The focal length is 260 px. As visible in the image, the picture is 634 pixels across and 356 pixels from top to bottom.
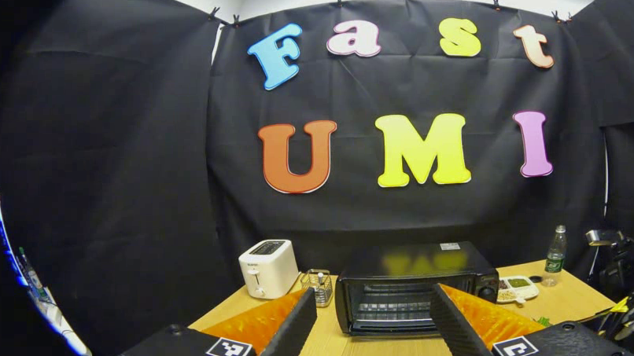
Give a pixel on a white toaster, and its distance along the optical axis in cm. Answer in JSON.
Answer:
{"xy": [267, 269], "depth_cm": 61.6}

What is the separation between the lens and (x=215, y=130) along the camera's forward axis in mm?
952

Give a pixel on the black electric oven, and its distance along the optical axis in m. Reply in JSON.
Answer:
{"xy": [418, 280], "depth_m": 0.377}

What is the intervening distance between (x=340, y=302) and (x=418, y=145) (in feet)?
1.978

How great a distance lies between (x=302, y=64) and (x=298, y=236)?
28.55 inches

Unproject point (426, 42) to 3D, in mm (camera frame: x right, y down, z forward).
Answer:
(381, -602, 760)

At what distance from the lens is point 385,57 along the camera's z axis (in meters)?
0.800

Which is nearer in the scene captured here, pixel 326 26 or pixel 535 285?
pixel 535 285

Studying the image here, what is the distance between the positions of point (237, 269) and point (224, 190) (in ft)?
1.229

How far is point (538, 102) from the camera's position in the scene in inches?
24.44

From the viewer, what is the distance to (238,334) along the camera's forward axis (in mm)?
86

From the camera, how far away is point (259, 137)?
3.015 ft

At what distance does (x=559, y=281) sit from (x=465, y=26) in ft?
3.694

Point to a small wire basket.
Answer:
(320, 284)

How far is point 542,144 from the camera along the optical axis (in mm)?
620

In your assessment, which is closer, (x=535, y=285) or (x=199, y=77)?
(x=535, y=285)

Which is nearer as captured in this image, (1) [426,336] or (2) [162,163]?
(1) [426,336]

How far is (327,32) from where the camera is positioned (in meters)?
0.857

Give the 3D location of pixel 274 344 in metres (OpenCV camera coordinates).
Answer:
(-0.022, 0.075, 0.079)

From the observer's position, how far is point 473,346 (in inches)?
2.39
